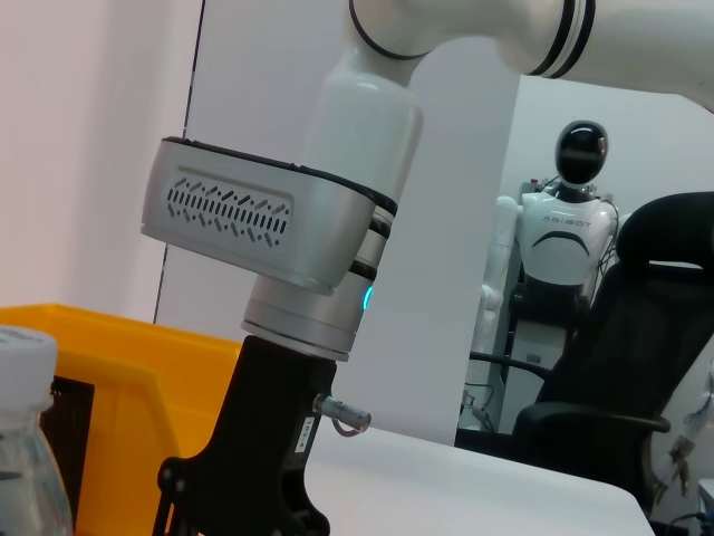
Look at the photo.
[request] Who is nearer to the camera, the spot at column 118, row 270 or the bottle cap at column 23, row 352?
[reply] the bottle cap at column 23, row 352
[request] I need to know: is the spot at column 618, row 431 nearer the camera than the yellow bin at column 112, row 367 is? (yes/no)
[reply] no
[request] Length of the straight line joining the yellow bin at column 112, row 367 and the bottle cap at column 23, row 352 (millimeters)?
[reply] 247mm
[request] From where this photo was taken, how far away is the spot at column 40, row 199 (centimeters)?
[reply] 65.1cm
